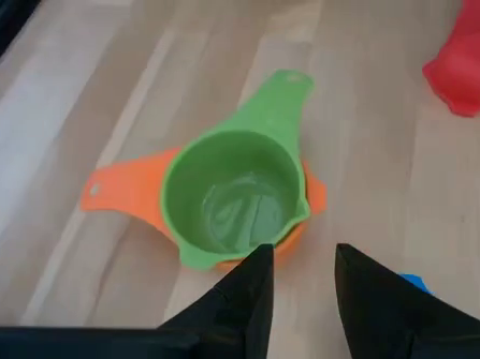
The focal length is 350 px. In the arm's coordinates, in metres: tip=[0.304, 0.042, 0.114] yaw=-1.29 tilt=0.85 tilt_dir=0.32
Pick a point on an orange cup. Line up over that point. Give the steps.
Orange cup: at (122, 191)
Where the gripper would land: (297, 321)
Error right in the image: about -0.102 m
Error up in the image: about 0.067 m
Image right, in the arm's axes = (cos(yaw), sin(yaw)) = (cos(-1.29), sin(-1.29)) = (0.277, -0.961)
Image up, in the arm's axes = (-sin(yaw), cos(yaw)) = (0.961, 0.277)
Move = error right * image right + error up * image up = -0.102 * (0.277, -0.961) + 0.067 * (0.961, 0.277) = (0.036, 0.117) m
Goal = tip + move = (0.304, 0.042) + (0.036, 0.117) = (0.340, 0.159) m
Length of the move = sqrt(0.036^2 + 0.117^2) = 0.122 m
Lined up already (within 0.02 m)? 0.122 >= 0.02, so no
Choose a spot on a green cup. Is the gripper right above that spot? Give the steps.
Green cup: at (235, 204)
Where the gripper would land: (297, 321)
Error right in the image: about -0.039 m
Error up in the image: about 0.073 m
Image right, in the arm's axes = (cos(yaw), sin(yaw)) = (cos(-1.29), sin(-1.29)) = (0.277, -0.961)
Image up, in the arm's axes = (-sin(yaw), cos(yaw)) = (0.961, 0.277)
Move = error right * image right + error up * image up = -0.039 * (0.277, -0.961) + 0.073 * (0.961, 0.277) = (0.059, 0.058) m
Goal = tip + move = (0.304, 0.042) + (0.059, 0.058) = (0.363, 0.100) m
Length of the move = sqrt(0.059^2 + 0.058^2) = 0.083 m
Lined up (within 0.02 m)? 0.083 >= 0.02, so no
